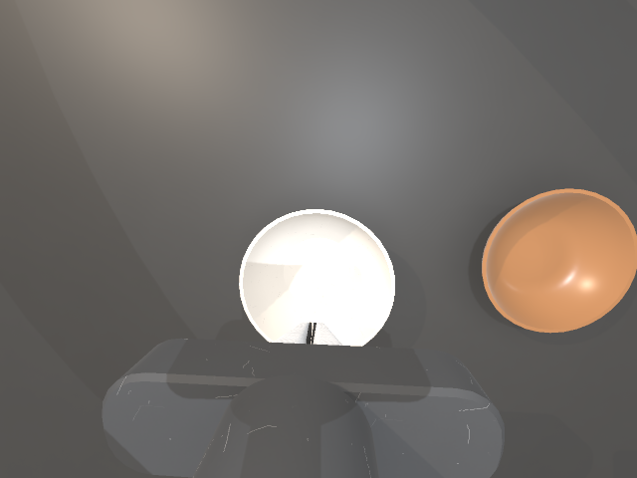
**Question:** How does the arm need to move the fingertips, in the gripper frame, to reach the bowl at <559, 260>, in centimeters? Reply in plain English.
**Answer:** About 21.4 centimetres right, 1.4 centimetres up and 11.3 centimetres forward.

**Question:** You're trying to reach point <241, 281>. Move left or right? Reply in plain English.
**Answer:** Looks like left.

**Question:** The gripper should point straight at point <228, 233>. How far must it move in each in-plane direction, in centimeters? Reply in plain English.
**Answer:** Translate 8.9 centimetres left and 3.5 centimetres up.

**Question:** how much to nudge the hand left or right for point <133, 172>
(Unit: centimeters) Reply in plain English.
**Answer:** Close to 17.7 centimetres left.

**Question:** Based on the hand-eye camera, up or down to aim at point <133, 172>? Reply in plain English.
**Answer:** Should be up.

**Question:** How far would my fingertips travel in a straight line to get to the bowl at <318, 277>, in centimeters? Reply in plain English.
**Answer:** That's about 11.5 centimetres.

